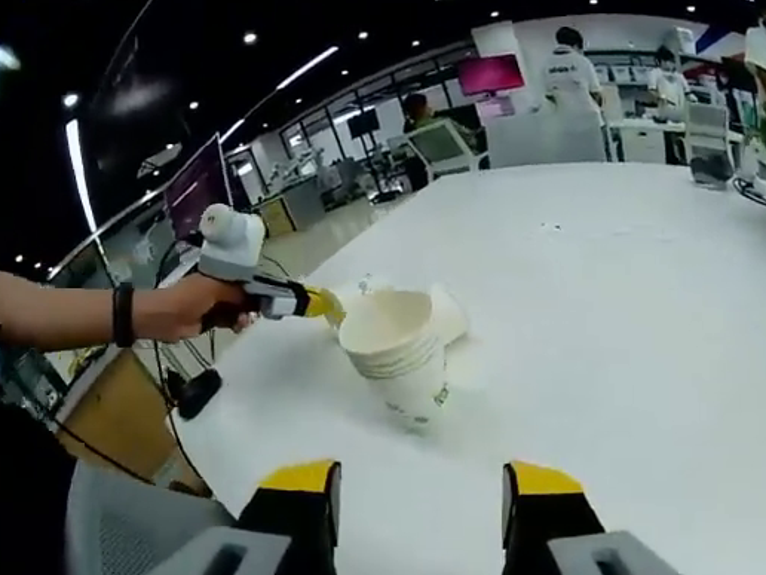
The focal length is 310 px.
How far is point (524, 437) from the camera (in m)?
0.231
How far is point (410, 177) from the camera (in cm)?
384.2
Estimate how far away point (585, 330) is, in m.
0.302
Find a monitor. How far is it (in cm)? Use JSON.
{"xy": [492, 73], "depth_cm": 212.0}
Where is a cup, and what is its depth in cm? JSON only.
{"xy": [392, 343], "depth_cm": 20.3}
